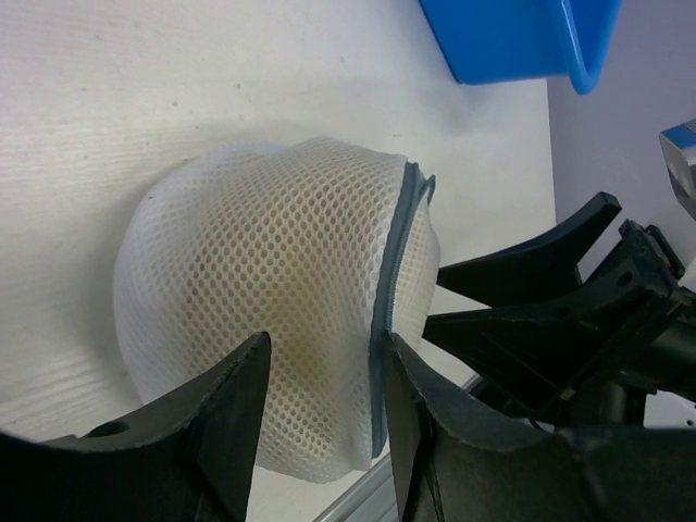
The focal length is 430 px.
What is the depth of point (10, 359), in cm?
18.1
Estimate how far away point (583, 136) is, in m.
0.669
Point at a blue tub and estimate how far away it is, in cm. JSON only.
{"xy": [494, 40], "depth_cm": 37.8}
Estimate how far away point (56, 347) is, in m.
0.192
